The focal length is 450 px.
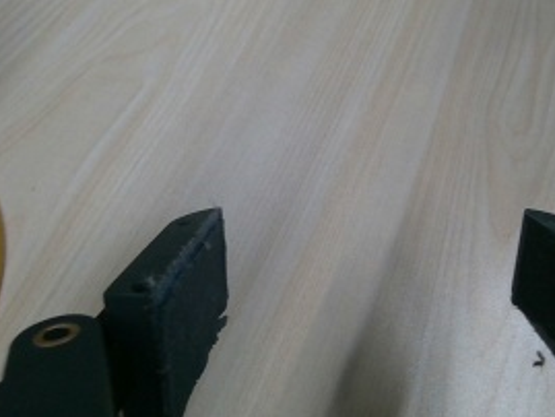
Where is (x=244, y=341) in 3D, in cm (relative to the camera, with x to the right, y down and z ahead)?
(-1.0, 4.3, 14.8)

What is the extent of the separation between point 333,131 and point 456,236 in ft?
0.22

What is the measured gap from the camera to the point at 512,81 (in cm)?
19.3

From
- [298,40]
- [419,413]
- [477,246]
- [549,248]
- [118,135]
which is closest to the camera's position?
[549,248]

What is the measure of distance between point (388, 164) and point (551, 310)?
102 millimetres

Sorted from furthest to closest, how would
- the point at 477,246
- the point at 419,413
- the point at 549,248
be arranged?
the point at 477,246 → the point at 419,413 → the point at 549,248

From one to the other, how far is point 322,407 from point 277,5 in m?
0.18

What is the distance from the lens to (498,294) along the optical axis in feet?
0.49

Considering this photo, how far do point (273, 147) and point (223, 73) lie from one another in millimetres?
46

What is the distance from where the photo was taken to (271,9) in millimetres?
221

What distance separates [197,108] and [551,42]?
0.563 feet

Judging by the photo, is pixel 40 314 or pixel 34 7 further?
pixel 34 7

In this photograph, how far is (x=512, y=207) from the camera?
0.536 feet

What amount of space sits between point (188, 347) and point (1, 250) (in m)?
0.12

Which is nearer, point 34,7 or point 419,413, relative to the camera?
point 419,413

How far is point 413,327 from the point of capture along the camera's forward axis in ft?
0.48

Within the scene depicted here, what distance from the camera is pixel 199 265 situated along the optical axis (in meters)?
0.09

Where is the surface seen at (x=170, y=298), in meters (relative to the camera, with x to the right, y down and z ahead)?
(-0.017, 0.014, 0.073)

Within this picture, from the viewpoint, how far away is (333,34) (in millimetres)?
211

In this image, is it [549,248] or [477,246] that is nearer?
[549,248]

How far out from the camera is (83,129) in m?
0.19

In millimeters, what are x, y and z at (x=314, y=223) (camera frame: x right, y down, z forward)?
(14, 6, 166)

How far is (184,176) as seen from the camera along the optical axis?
17.9 centimetres
